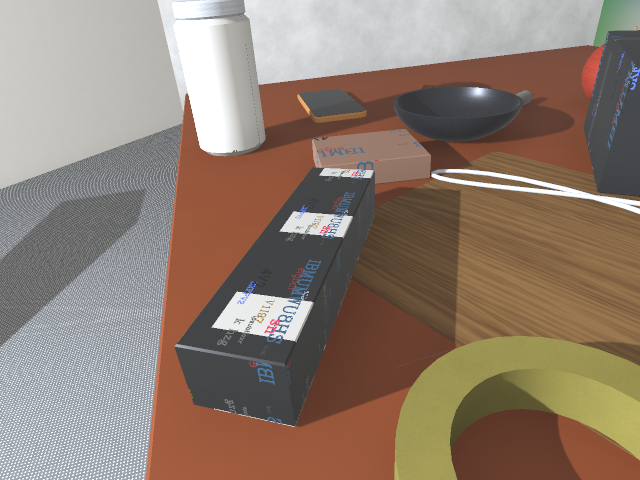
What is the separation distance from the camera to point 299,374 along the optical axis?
0.578 ft

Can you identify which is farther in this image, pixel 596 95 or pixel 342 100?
pixel 342 100

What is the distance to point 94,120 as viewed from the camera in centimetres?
326.0

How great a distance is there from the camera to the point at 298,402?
0.178 meters

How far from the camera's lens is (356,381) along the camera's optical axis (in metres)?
0.196

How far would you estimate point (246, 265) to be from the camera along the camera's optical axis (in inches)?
8.49

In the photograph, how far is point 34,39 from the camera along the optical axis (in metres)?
2.810

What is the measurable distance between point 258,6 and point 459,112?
15.94 inches

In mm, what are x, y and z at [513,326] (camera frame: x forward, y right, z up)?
(219, 98, -44)

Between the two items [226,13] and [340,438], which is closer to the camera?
[340,438]

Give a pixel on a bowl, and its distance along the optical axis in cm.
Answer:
(457, 107), 51.0 cm

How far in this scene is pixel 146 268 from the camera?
1927 mm

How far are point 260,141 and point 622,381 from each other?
39.1 cm

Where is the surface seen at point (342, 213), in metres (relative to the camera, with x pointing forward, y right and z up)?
(0.256, 0.013, 0.016)

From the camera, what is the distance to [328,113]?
1.798ft

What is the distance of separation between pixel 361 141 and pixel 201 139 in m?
0.174

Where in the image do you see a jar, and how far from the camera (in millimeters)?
(220, 74), 414 millimeters

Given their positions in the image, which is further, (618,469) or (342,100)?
(342,100)

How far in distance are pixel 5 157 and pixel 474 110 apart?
3.264 m
